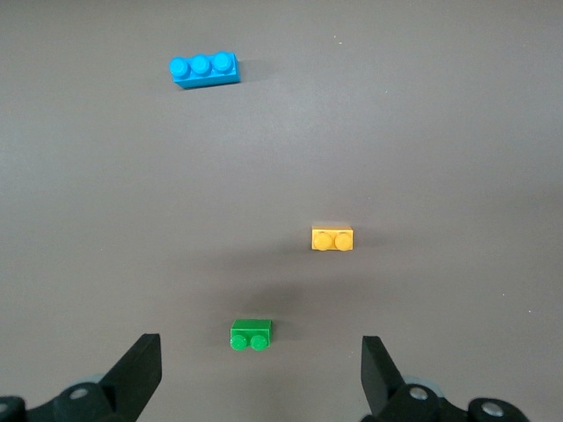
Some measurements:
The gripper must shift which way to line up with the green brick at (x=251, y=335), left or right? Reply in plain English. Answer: Relative to my fingers, the green brick at (x=251, y=335) is on my left.
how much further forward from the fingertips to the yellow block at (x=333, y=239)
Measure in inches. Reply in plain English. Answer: Measured along the approach axis, the fingertips are short of the yellow block at (x=333, y=239) by 13.9in.
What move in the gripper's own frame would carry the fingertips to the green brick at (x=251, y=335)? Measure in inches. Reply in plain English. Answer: In the end effector's frame, the offset from the fingertips to the green brick at (x=251, y=335) is 1.7in left, 6.4in down and 14.4in forward.
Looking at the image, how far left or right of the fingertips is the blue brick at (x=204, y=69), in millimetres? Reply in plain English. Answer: The side offset from the fingertips to the blue brick at (x=204, y=69) works out to 103mm left.
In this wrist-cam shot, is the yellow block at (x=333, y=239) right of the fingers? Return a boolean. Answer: true
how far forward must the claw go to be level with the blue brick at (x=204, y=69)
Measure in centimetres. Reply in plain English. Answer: Counting only the direction the gripper points, the blue brick at (x=204, y=69) is ahead of the jaw tips by 33.9cm.
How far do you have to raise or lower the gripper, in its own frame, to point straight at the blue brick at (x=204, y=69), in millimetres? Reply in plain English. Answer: In the gripper frame, the vertical correction needed to align with the blue brick at (x=204, y=69) is 239mm up.
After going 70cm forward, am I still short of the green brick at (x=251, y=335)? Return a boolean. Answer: false
